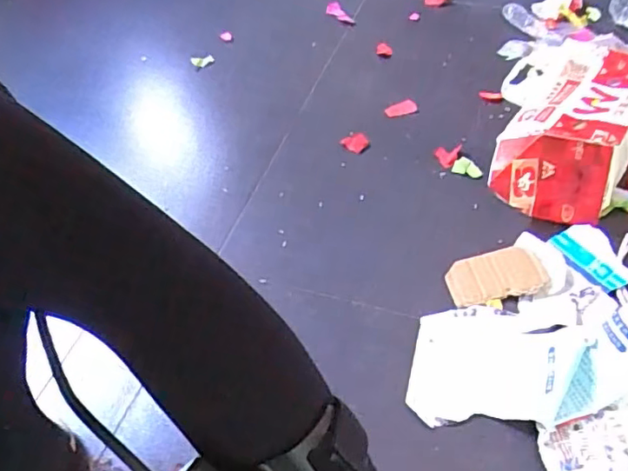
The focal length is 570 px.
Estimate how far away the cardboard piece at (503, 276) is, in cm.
60.7
